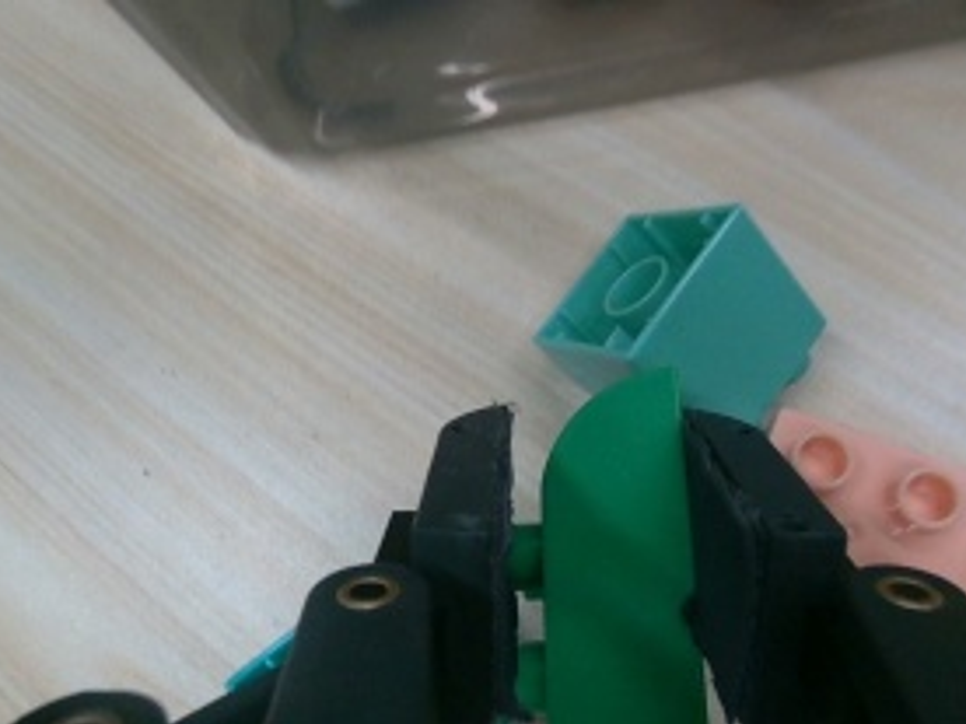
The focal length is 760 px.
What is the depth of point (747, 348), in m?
0.124
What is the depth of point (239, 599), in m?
0.144
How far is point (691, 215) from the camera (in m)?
0.129
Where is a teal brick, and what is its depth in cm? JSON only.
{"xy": [684, 313], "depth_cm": 11.8}
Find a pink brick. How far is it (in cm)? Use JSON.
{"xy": [911, 515], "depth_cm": 11.1}
